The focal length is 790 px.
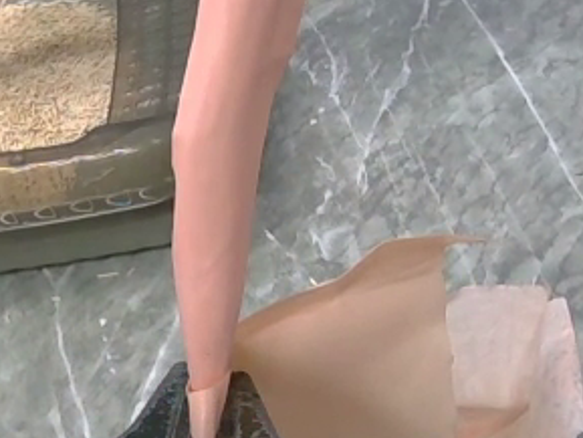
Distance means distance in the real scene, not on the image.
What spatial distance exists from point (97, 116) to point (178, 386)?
0.381m

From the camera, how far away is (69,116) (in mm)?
483

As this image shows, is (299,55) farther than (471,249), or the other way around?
(299,55)

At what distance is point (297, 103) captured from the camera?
19.35 inches

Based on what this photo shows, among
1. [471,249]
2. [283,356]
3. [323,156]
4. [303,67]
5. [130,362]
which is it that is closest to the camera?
[283,356]

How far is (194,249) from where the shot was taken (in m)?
0.107

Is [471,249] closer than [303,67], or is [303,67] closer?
[471,249]

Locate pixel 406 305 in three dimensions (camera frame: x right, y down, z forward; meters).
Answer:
(0.022, 0.017, 0.153)

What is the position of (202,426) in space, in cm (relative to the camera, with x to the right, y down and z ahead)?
(-1.3, 2.9, 10.9)

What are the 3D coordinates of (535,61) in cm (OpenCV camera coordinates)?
(14.9, -9.5, 50.0)

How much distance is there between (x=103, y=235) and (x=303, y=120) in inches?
5.94

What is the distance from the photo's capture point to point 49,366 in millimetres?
395

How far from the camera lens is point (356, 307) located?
5.88 inches

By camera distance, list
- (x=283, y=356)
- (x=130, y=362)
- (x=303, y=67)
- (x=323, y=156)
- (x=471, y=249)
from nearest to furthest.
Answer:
(x=283, y=356) < (x=130, y=362) < (x=471, y=249) < (x=323, y=156) < (x=303, y=67)

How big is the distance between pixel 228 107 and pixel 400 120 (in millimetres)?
387

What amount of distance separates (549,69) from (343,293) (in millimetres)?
388

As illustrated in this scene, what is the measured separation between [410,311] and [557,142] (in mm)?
340

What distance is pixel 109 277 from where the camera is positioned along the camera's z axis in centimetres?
42.5

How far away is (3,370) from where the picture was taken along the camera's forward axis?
39.4cm

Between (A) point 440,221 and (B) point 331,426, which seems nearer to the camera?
(B) point 331,426

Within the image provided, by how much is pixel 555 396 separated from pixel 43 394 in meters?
0.265

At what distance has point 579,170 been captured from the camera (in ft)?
1.472

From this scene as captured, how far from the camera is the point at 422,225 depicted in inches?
17.06
